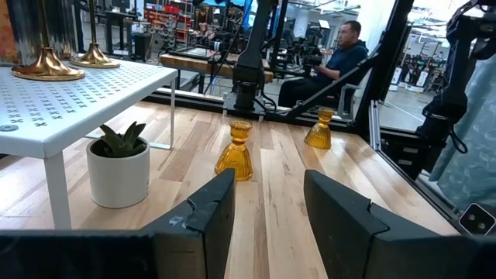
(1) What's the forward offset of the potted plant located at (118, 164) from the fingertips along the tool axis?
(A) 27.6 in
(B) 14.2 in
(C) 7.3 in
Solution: C
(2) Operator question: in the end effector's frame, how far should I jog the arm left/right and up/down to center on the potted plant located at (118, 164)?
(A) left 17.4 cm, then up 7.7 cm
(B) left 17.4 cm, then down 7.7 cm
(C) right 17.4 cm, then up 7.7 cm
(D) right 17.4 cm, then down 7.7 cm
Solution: B
